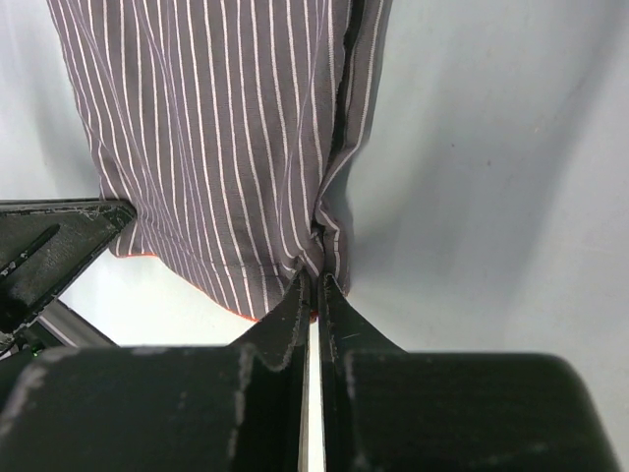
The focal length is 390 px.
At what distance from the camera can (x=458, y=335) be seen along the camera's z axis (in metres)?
0.137

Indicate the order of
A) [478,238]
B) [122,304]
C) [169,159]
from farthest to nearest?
[122,304] > [169,159] > [478,238]

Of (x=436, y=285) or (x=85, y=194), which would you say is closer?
(x=436, y=285)

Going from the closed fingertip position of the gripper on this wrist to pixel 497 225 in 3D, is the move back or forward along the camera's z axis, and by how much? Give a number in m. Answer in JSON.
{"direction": "back", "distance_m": 0.030}

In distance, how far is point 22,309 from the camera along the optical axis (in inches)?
7.88

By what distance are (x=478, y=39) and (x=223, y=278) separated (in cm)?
14.1

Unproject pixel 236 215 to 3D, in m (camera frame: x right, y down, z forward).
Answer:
(-0.033, -0.010, 0.170)

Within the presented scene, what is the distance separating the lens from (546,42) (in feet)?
0.325

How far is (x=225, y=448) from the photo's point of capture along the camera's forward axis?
0.097 ft

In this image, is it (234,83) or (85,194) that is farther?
(85,194)

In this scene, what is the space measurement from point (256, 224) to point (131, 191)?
0.308 feet

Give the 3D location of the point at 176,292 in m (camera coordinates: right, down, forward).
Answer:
(-0.083, 0.033, 0.235)

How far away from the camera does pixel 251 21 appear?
13.7cm

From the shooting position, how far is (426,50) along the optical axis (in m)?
0.116

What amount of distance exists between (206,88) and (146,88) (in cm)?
4.5

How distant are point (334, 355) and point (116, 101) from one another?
0.182 m

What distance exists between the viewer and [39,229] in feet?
0.650

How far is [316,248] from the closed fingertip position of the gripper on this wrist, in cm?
1.4

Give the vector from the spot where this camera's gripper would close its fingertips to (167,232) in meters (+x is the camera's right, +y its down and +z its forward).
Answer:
(-0.077, -0.020, 0.058)

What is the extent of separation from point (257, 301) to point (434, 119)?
0.110 metres

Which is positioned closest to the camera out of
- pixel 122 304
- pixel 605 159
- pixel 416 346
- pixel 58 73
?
pixel 605 159

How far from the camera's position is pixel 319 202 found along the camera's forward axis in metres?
0.148

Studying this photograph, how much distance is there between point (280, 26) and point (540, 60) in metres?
0.083

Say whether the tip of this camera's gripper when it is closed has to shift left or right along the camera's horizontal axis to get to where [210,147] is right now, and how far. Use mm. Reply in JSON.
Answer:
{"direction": "left", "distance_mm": 42}

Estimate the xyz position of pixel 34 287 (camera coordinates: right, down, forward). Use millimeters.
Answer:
(-147, 26, 202)

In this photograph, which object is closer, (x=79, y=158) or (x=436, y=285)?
(x=436, y=285)

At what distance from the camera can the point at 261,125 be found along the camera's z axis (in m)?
0.151
